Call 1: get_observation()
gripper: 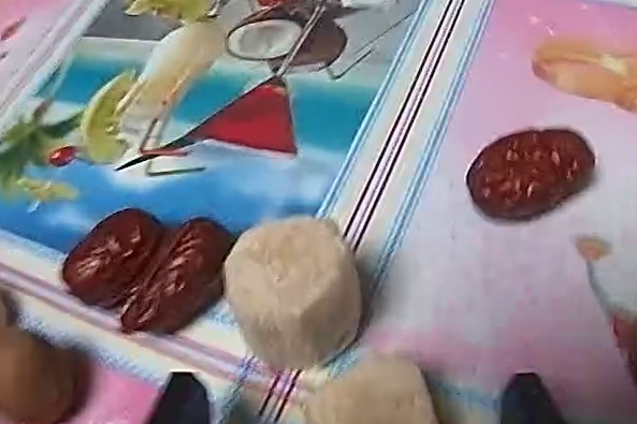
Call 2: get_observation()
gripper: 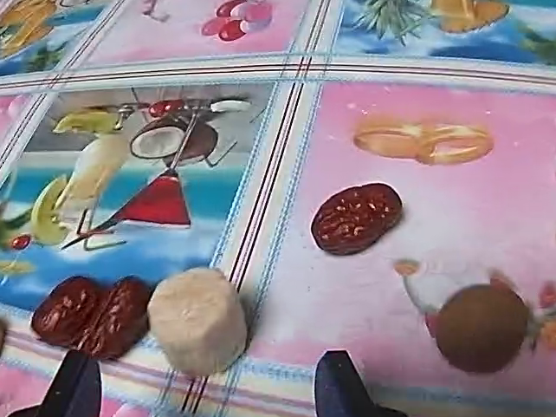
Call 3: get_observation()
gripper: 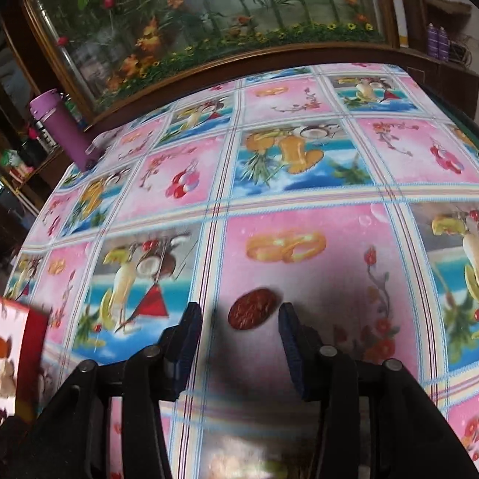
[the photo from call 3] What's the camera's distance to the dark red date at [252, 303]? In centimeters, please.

I'd say 13.0 cm.

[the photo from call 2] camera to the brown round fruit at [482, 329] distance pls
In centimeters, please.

11.8 cm, roughly.

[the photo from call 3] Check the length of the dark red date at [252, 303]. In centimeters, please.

I make the dark red date at [252, 303] about 3.3 cm.

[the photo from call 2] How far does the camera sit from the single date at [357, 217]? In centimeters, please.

15.6 cm or so.

